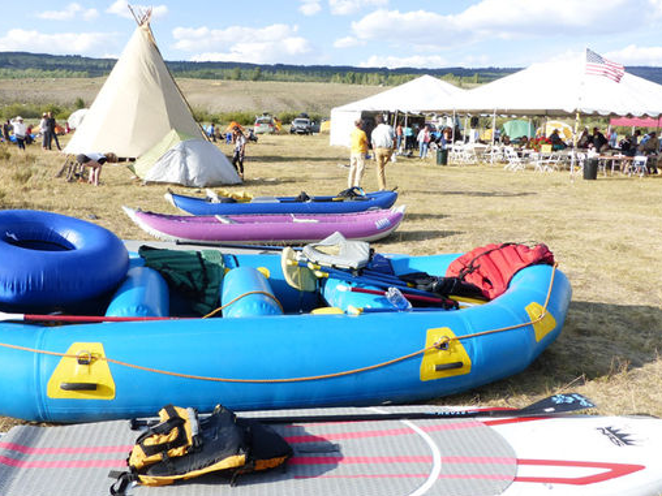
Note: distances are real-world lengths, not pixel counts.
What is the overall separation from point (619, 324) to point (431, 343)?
264cm

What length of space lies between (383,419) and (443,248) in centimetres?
503

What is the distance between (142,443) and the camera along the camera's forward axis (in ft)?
9.08

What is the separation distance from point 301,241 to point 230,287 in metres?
3.42

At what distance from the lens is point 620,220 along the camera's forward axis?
10730 mm

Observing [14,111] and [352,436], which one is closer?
[352,436]

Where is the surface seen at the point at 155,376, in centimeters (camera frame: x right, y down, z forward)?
(-97, 72, 334)

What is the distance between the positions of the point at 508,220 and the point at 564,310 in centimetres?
605

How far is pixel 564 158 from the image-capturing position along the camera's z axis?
65.4 feet

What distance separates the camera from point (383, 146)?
12.1 meters

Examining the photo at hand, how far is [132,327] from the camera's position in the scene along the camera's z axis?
351 centimetres

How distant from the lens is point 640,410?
13.1ft

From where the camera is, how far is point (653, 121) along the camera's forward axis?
3158cm

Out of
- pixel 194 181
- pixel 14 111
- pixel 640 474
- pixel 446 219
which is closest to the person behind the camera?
pixel 640 474

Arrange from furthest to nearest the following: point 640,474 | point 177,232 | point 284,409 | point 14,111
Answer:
point 14,111 → point 177,232 → point 284,409 → point 640,474

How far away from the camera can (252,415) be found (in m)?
3.37

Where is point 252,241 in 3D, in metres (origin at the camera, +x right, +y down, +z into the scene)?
(-1.00, -0.08, 7.61)

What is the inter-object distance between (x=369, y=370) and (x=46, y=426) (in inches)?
74.3

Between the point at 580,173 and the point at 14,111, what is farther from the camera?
the point at 14,111

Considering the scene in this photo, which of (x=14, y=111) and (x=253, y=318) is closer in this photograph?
(x=253, y=318)

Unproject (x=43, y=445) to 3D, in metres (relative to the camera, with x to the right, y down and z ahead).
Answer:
(-1.47, 1.01, 3.07)

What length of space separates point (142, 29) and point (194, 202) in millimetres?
10580

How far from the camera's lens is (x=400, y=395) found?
12.3ft
